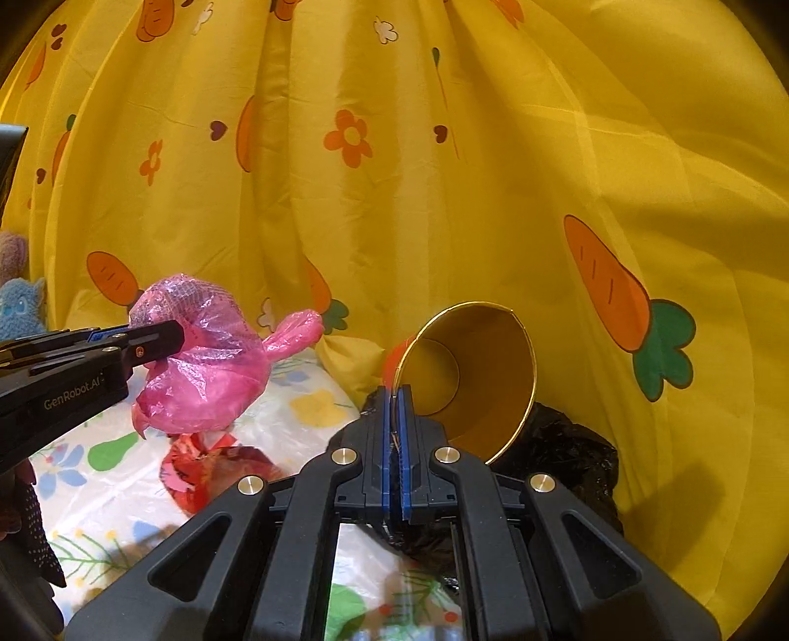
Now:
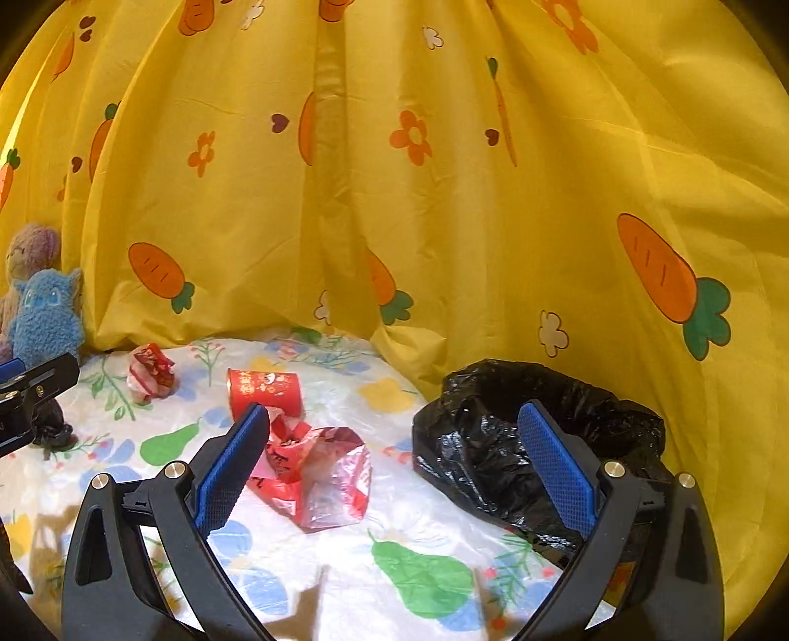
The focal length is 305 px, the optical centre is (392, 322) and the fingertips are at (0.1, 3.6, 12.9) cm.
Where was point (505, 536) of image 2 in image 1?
[408, 573]
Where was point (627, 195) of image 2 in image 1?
[568, 191]
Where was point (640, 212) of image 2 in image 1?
[582, 213]
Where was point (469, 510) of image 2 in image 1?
[376, 540]
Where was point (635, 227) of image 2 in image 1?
[580, 232]
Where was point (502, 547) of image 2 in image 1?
[402, 584]
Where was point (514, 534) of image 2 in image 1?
[418, 571]
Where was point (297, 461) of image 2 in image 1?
[200, 477]
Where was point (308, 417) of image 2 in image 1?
[236, 430]
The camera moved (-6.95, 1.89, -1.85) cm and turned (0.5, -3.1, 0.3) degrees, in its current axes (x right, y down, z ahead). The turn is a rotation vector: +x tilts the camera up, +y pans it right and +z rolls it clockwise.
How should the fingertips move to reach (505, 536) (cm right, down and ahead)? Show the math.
Same point in image 1: (408, 573)
Lens distortion: too large to triangulate
Estimated depth ≈ 19.1 cm
Right of the camera ≈ 9.2 cm
Down from the camera ≈ 17.5 cm
From the fingertips = (right, down, depth) - fingertips = (9.2, 17.5, 19.1) - (0.1, 3.6, 12.9) = (9.1, 13.9, 6.2) cm
Is that point where the fingertips would close? no
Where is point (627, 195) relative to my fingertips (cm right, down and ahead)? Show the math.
Same point in image 1: (568, 191)
Lens distortion: too large to triangulate
Estimated depth ≈ 18.7 cm
Right of the camera ≈ 20.3 cm
Down from the camera ≈ -11.0 cm
From the fingertips = (right, down, depth) - fingertips = (20.3, -11.0, 18.7) - (0.1, 3.6, 12.9) = (20.2, -14.6, 5.8) cm
Is that point where the fingertips would close? no
